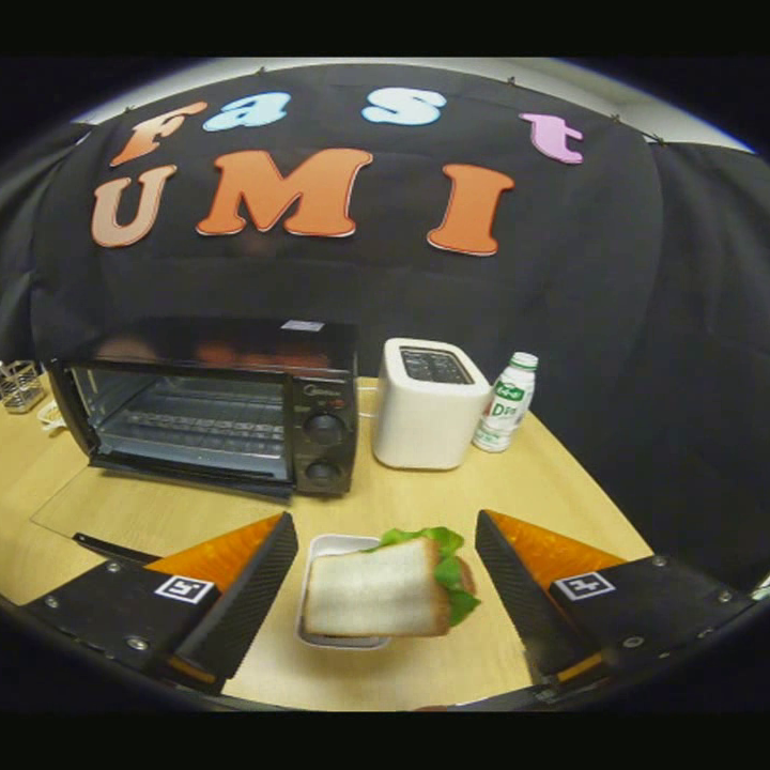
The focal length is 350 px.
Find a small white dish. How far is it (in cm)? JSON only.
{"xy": [334, 548], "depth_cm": 32.9}
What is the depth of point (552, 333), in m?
0.83
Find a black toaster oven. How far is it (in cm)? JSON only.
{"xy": [218, 412], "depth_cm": 49.3}
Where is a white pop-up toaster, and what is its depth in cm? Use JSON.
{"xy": [427, 406], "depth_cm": 40.9}
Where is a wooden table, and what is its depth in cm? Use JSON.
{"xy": [432, 503], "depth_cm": 42.1}
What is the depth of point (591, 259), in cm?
73.0
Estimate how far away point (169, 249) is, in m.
0.70
